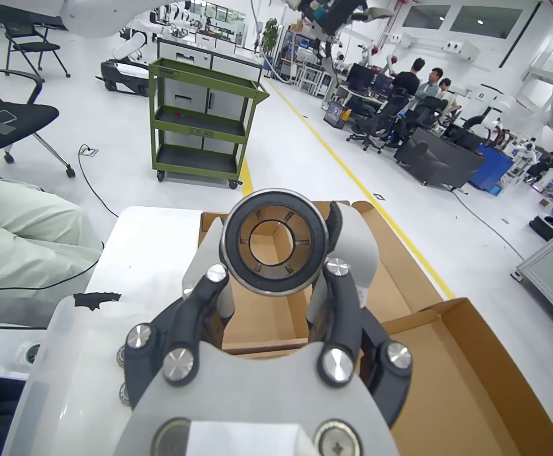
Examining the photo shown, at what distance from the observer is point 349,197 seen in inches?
82.85

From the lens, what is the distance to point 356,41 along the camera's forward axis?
5032 mm

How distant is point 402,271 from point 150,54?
4.771m

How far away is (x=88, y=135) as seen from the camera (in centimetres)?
166.4

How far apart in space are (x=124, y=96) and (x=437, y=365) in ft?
11.560

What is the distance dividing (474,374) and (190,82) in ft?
5.150

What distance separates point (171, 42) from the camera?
4.178ft

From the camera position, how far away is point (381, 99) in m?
3.337

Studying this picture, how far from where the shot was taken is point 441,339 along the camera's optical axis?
0.314m

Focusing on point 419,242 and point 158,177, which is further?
point 419,242

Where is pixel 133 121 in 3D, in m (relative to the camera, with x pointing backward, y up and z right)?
(-2.024, 1.087, -1.475)

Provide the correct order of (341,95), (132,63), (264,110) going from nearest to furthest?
(132,63) → (264,110) → (341,95)

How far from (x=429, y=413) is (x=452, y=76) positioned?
21.521 feet

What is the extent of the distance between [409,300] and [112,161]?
199.9cm

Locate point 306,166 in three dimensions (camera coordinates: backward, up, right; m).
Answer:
(-2.321, 0.678, 0.319)

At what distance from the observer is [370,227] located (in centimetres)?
55.7

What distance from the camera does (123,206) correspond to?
127.3 centimetres

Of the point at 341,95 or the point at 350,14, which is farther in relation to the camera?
the point at 341,95

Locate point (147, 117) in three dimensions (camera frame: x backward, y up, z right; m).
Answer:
(-2.174, 1.204, -1.419)

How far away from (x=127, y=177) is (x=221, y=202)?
0.705 meters

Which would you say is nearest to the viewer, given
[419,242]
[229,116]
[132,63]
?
[229,116]

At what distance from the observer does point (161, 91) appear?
53.37 inches

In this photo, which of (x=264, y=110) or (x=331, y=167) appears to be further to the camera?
(x=264, y=110)
